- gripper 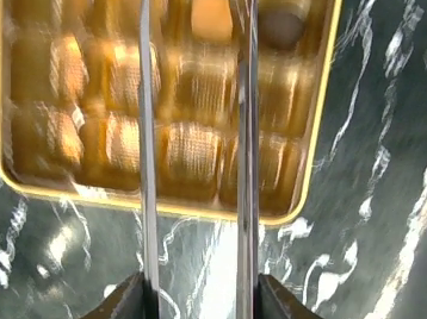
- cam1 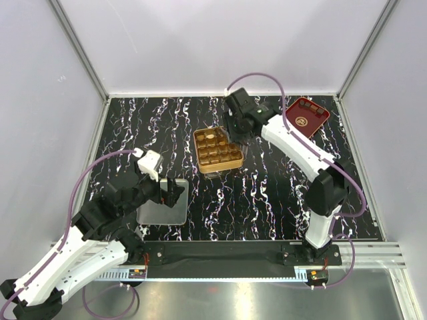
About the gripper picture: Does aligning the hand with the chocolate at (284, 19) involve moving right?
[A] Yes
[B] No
A
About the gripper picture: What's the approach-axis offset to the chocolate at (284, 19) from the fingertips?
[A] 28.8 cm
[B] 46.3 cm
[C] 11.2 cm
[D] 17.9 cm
D
